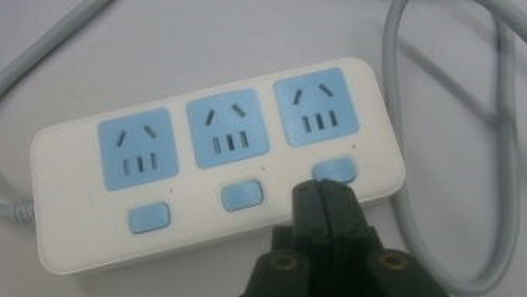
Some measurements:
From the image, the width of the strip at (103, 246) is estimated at 6.9 cm.
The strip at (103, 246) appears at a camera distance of 14.4 cm.
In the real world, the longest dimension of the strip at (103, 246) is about 16.6 cm.
